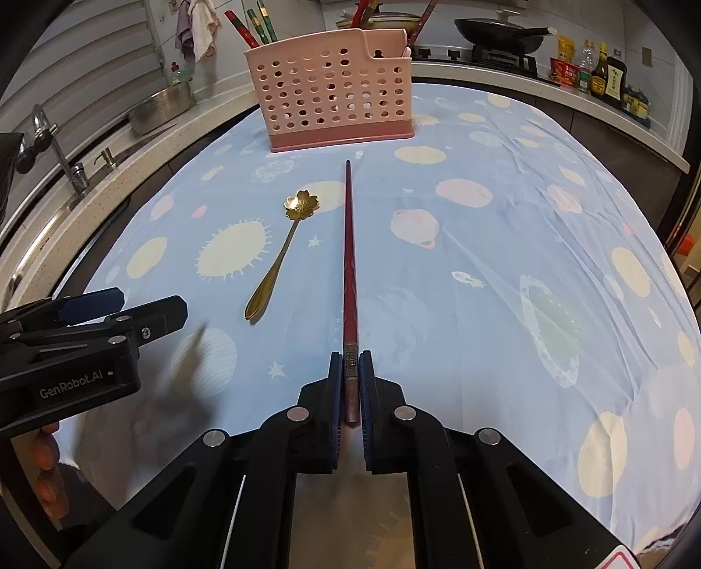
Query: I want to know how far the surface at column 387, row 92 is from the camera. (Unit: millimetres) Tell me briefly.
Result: Roughly 245 mm.
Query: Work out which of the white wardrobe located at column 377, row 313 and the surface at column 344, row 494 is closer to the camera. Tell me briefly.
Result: I don't see the white wardrobe anywhere in the frame.
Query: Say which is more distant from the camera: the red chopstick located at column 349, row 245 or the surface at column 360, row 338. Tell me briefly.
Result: The red chopstick located at column 349, row 245 is more distant.
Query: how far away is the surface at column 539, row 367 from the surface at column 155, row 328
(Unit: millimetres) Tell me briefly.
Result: 194 mm or so.
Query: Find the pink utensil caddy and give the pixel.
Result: column 329, row 100
